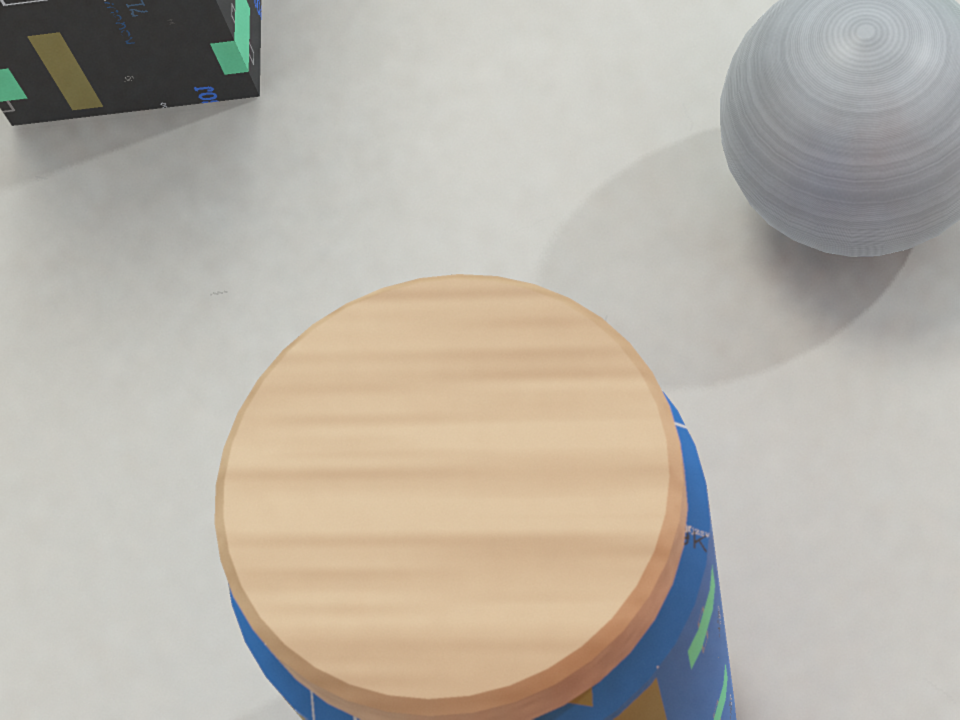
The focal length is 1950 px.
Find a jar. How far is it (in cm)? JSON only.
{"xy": [471, 517], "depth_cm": 29.7}
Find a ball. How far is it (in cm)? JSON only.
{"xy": [848, 122], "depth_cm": 42.6}
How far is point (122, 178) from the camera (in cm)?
52.3
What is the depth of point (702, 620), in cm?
32.0
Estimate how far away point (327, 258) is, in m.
0.502
